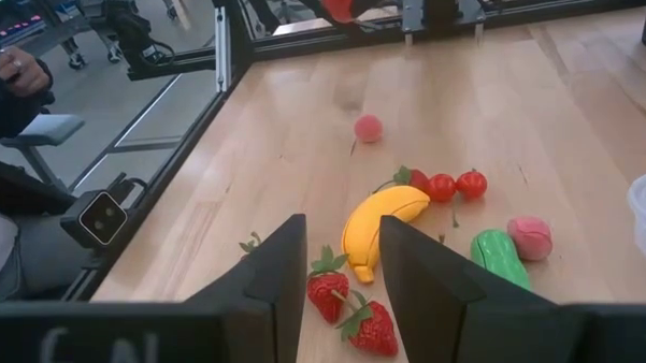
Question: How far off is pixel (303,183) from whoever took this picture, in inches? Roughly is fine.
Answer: Around 15 in.

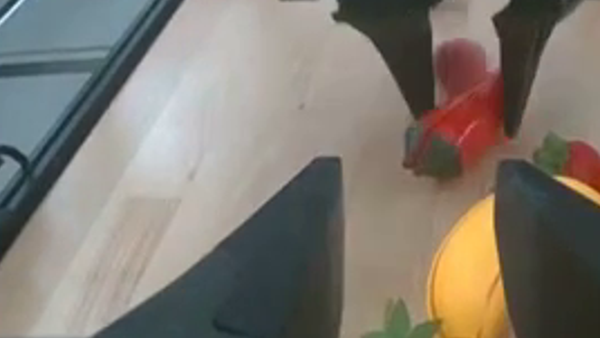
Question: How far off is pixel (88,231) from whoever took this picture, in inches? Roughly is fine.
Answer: Around 16 in.

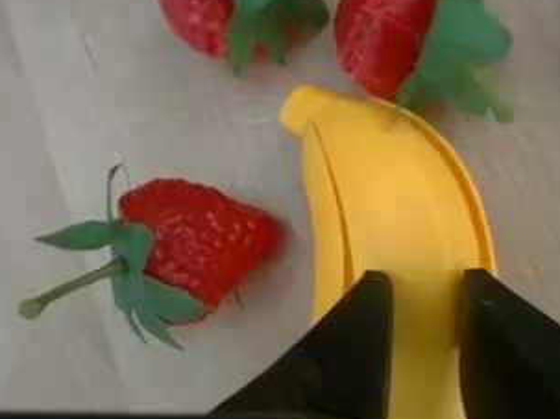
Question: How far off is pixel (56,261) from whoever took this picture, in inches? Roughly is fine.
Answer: Around 5 in.

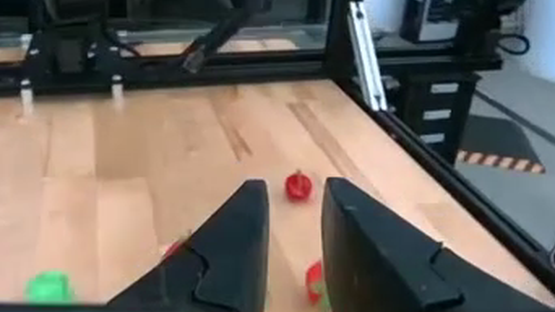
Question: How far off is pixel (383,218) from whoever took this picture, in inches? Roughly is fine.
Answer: Around 3 in.

